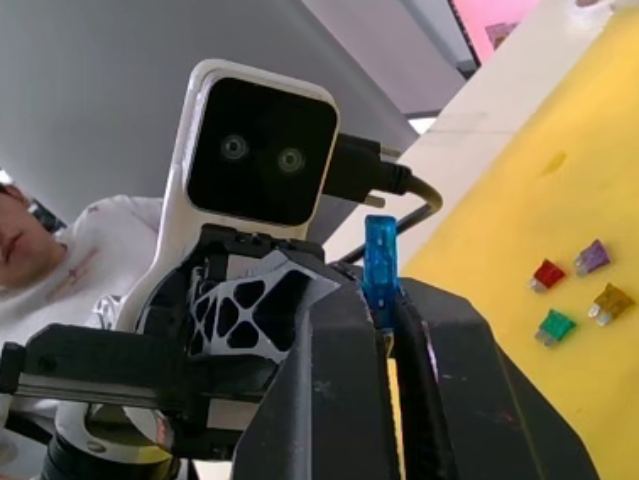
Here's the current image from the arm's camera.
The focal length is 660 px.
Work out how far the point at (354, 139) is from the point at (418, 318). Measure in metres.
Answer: Close to 0.152 meters.
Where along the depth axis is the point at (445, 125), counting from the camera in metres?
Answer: About 0.729 meters from the camera.
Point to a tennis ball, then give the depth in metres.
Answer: I don't see any tennis ball in this image.
